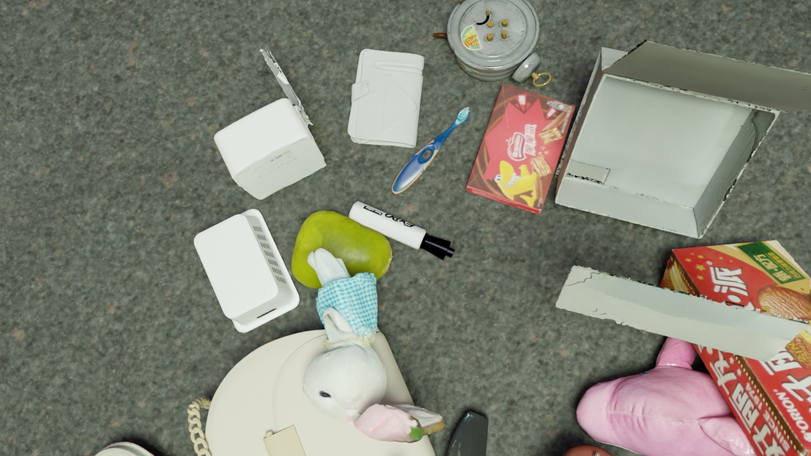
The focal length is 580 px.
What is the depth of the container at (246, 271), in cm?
65.4
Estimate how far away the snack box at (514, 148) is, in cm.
67.0
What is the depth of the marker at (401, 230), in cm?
66.1
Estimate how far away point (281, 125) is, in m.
0.599
